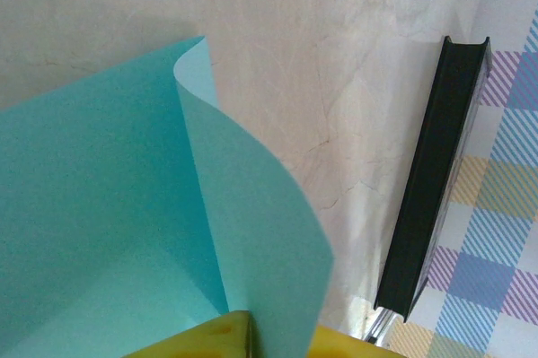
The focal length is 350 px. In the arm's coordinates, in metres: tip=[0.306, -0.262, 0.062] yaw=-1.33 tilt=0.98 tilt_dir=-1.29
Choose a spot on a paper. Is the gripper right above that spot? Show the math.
Paper: pixel (95, 252)
Going straight down, the gripper lands at: (154, 278)
Error right in the picture ≈ -0.015 m
Error up in the picture ≈ 0.017 m
Picture right, in the arm's axes = (cos(yaw), sin(yaw)) = (cos(-1.33), sin(-1.33)) = (0.238, -0.971)
Picture up, in the arm's axes = (-sin(yaw), cos(yaw)) = (0.971, 0.238)
Move = error right × picture right + error up × picture up = -0.015 × (0.238, -0.971) + 0.017 × (0.971, 0.238) = (0.013, 0.019) m
Target = tip + move = (0.306, -0.262) + (0.013, 0.019) = (0.319, -0.243) m
Length of the move = √(0.013² + 0.019²) = 0.023 m
Lined up (within 0.02 m)? 0.023 ≥ 0.02, so no
